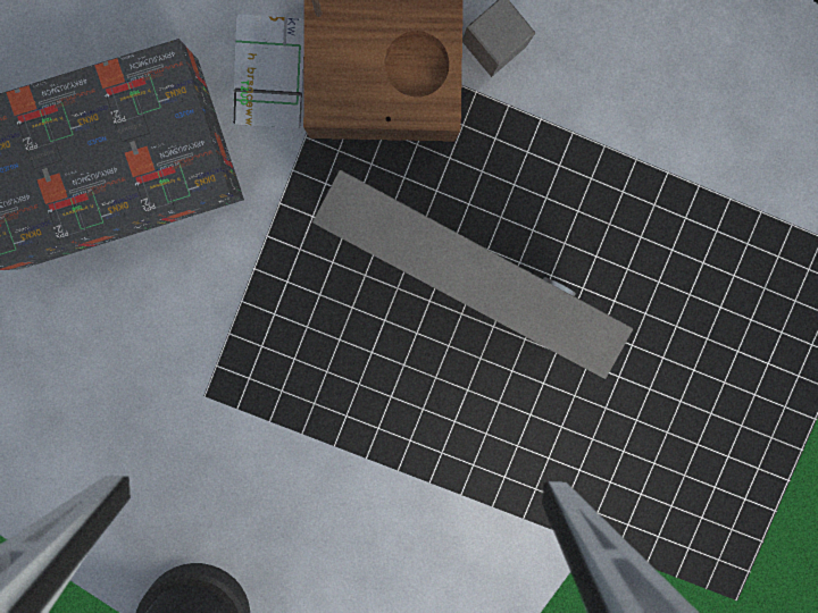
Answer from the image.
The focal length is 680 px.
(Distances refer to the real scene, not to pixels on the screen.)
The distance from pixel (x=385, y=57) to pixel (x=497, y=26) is 87 mm.
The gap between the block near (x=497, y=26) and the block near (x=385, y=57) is 4 mm.
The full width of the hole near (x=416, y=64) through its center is 48 mm.
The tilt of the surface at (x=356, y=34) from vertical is 90°.
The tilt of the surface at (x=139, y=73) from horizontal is 0°.
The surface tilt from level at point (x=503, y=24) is 0°.
